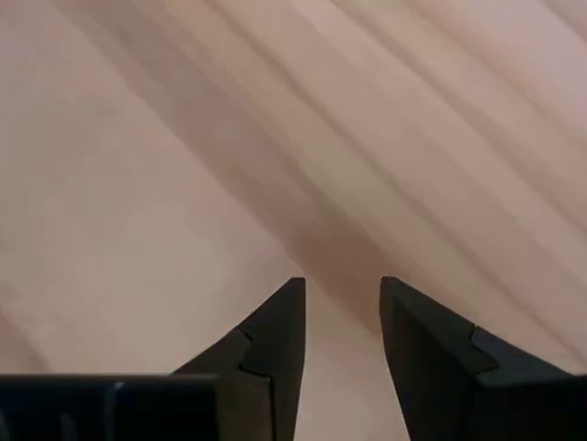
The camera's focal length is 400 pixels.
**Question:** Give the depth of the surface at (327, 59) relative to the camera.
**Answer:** 16.9 cm

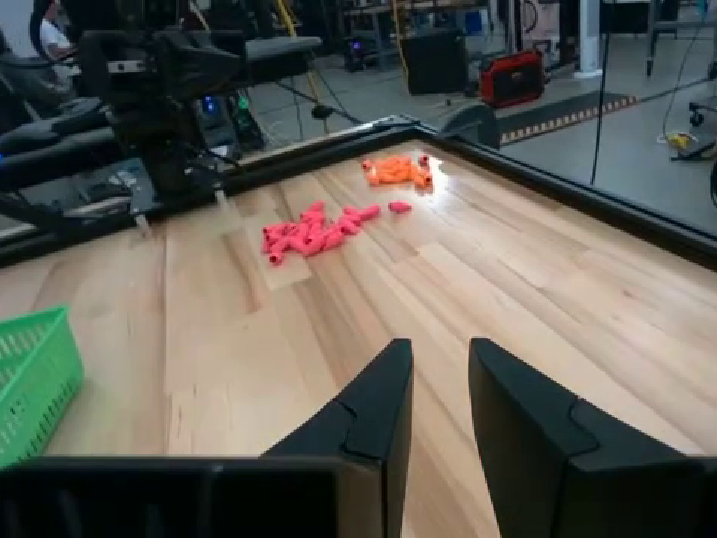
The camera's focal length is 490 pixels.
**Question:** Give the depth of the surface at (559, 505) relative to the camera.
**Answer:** 6.3 cm

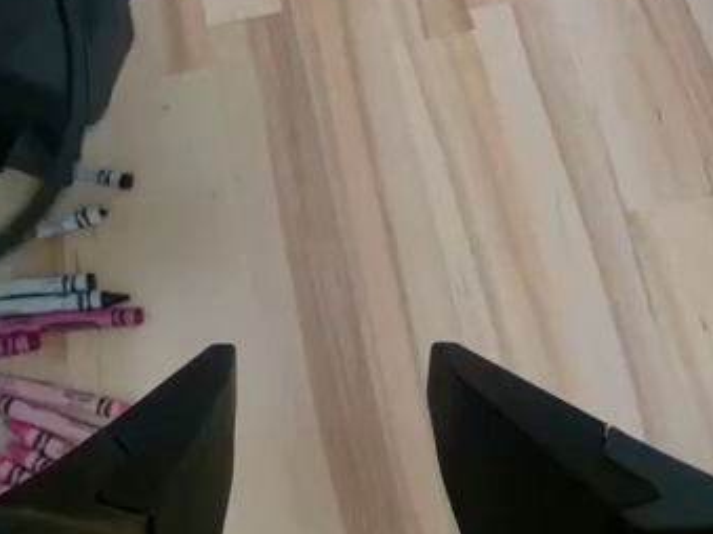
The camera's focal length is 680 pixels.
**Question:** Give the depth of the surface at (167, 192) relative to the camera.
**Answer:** 32.9 cm

